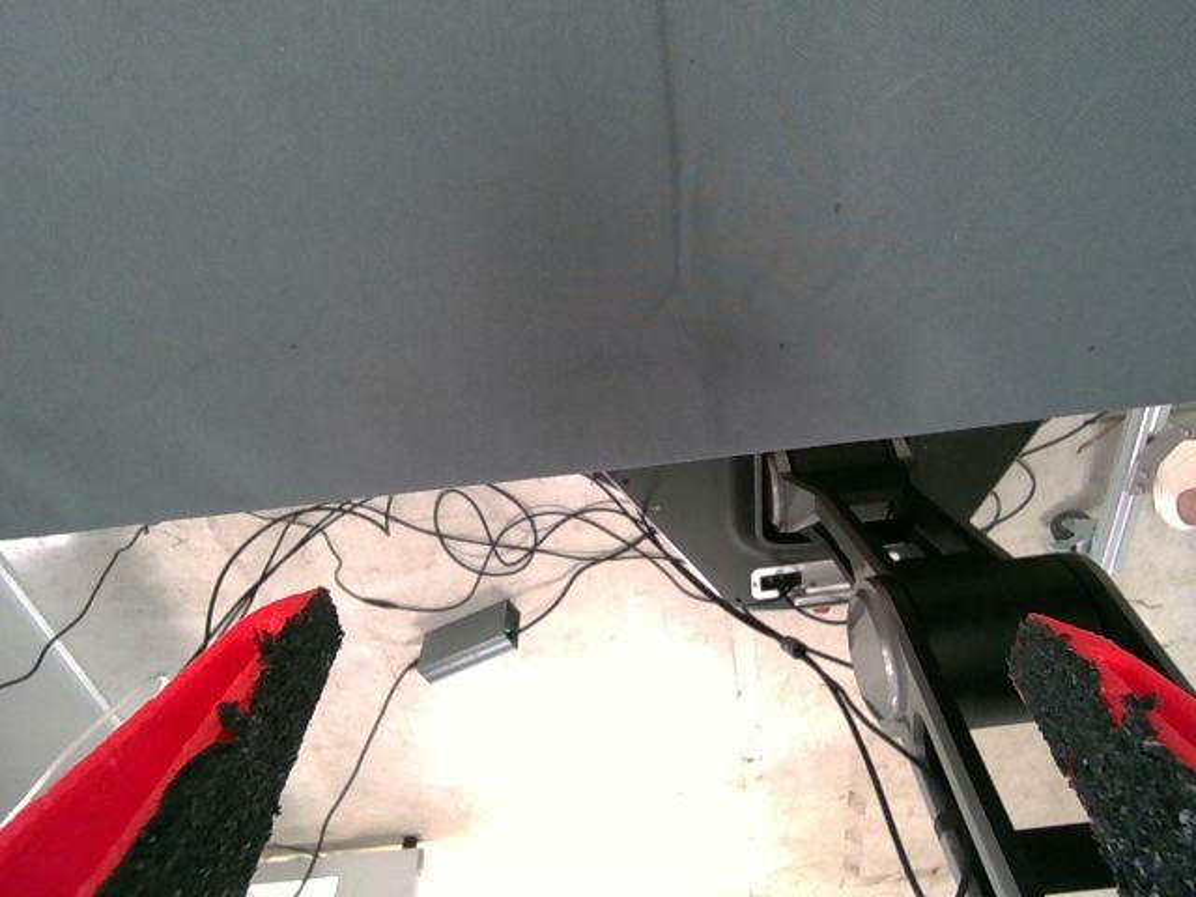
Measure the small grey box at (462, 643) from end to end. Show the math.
True size ≈ 22.5 cm
Edges: (417, 662), (519, 620)
Size in the image = √((519 - 417)² + (662 - 620)²) = 110 px
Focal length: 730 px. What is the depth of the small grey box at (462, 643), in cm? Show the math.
Distance from the camera = focal length · true size / size in the image = 730 · 22.5 / 110 = 149.3 cm
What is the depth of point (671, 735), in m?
1.691
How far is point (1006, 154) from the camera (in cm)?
20.9
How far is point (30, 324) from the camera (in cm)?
22.3
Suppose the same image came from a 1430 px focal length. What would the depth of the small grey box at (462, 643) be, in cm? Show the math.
Distance from the camera = focal length · true size / size in the image = 1430 · 22.5 / 110 = 292.5 cm
